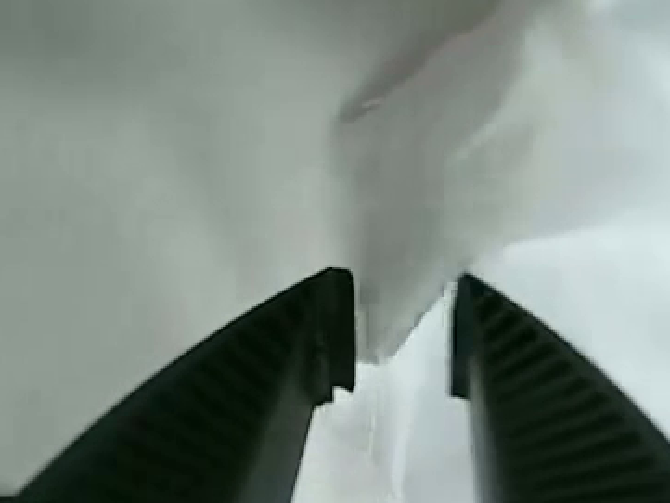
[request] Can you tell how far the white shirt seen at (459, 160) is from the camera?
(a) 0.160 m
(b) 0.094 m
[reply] (a)
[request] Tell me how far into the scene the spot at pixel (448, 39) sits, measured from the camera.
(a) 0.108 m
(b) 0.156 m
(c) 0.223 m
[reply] (b)
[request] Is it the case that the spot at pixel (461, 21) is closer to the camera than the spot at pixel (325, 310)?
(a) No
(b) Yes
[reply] (a)
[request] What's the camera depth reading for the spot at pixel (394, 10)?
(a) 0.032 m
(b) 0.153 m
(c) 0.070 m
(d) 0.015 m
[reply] (b)
